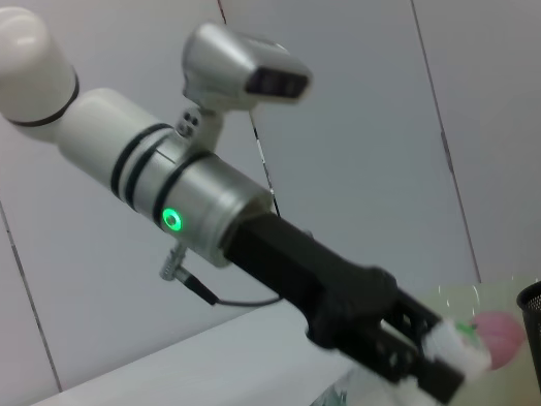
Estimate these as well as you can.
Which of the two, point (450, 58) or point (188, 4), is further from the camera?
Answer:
Point (188, 4)
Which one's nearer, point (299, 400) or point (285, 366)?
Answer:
Point (299, 400)
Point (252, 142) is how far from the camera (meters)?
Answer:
Approximately 1.029 metres
